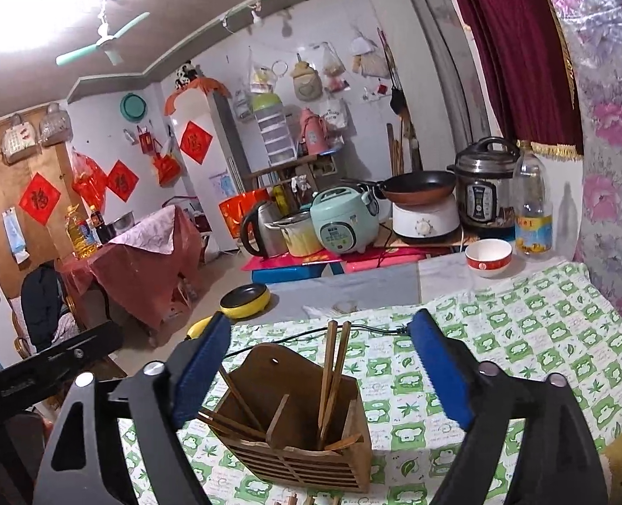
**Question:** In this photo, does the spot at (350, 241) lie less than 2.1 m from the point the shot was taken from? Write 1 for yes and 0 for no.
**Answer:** 1

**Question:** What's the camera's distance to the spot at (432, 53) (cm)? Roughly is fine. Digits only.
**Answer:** 148

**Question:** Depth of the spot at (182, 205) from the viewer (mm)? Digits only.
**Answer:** 2750

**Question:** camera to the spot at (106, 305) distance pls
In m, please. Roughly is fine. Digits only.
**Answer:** 1.71

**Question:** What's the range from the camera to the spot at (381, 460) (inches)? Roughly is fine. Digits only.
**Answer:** 10

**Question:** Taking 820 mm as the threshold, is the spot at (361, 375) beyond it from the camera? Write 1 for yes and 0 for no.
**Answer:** 0

